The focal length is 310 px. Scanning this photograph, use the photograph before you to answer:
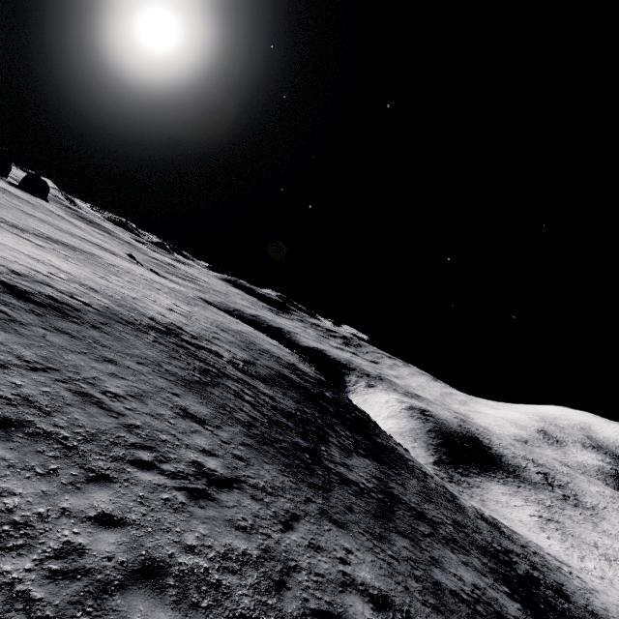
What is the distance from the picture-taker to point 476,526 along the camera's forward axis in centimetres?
2345

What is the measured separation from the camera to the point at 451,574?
1365 centimetres

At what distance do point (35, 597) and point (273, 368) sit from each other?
846 inches

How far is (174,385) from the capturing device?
41.1ft

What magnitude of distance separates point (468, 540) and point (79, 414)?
23.0 metres

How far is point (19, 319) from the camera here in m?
10.3

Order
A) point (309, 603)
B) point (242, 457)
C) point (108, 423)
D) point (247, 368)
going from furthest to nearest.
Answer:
point (247, 368) → point (242, 457) → point (108, 423) → point (309, 603)

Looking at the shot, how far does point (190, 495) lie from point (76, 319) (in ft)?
31.1

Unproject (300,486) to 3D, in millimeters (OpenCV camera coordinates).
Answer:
(-348, 6692, 11734)

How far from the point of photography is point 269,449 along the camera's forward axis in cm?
1280

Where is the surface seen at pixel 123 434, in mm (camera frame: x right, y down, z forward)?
(-4874, 3279, 8102)

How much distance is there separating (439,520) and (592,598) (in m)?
17.8

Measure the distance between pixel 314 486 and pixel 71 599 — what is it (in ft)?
30.8

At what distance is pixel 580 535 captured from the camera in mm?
58031

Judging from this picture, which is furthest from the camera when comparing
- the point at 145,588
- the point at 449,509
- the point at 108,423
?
the point at 449,509

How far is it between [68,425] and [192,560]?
13.7 feet

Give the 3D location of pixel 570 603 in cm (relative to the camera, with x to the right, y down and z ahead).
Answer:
(1750, 1971, 2078)

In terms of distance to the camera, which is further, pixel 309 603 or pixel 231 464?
pixel 231 464

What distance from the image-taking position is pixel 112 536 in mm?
5500

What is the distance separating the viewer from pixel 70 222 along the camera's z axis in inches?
2249

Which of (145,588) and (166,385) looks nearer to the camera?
(145,588)

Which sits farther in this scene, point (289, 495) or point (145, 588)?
point (289, 495)

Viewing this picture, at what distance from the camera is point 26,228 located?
27.1 metres
